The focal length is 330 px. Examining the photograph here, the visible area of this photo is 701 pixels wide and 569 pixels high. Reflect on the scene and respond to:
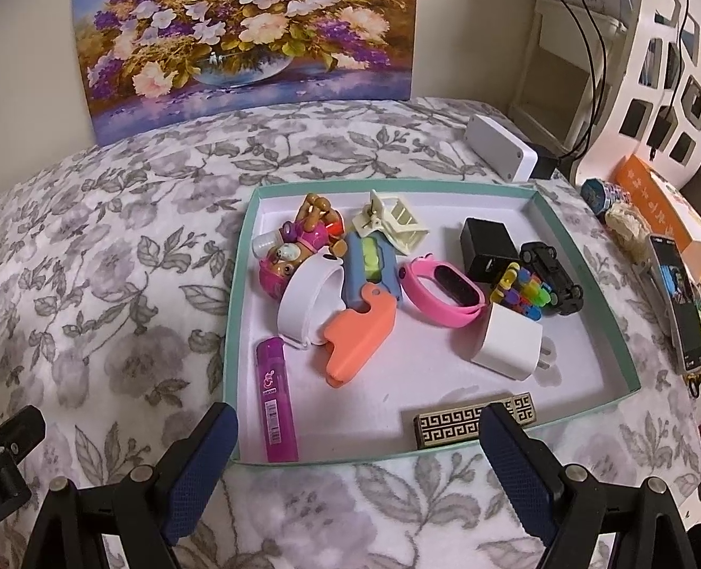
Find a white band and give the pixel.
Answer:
(307,298)

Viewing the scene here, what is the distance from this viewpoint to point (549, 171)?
37.2 centimetres

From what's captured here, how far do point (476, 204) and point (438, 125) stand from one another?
0.198m

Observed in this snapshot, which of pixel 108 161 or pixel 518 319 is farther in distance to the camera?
pixel 108 161

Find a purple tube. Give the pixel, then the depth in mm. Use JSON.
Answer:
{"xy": [276, 401], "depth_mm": 182}

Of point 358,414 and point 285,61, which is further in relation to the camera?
point 285,61

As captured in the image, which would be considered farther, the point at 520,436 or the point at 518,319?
the point at 518,319

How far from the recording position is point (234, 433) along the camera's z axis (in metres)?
0.101

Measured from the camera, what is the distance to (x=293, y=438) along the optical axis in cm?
17.0

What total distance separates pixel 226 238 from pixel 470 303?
219mm

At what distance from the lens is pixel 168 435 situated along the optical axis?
17.5 cm

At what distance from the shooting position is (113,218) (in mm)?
313

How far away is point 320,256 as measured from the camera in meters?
0.213

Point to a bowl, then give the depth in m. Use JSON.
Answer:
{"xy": [244, 69], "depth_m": 0.432}

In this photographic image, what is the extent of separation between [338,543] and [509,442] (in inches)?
5.08

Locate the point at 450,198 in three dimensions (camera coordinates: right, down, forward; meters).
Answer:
(0.100, -0.088, 0.311)

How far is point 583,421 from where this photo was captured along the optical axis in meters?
0.182

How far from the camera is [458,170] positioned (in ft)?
1.210

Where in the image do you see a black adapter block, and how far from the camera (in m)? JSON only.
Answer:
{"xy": [487, 247], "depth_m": 0.242}

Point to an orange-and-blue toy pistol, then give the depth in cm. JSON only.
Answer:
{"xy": [360, 319], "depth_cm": 20.7}

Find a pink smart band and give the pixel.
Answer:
(442, 290)

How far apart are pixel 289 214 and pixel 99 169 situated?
0.394m

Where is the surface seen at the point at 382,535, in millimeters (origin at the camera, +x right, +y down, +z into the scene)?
(18, 142, 143)
